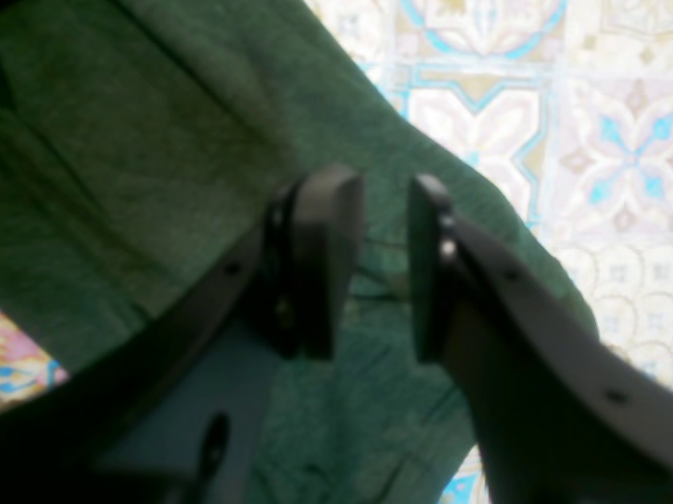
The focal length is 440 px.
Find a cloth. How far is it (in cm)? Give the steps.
Position in the image: (96, 104)
Edges: (48, 352), (318, 22)
Size in pixels = √((318 − 48)² + (352 − 22)²) = 426 px
True size ≈ 17.9 cm
Distance from the camera = focal length × true size ÷ size in pixels = 440 × 17.9 ÷ 426 = 18.5 cm
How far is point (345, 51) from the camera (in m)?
0.192
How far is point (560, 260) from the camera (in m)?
0.229
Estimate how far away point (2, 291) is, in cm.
17.6
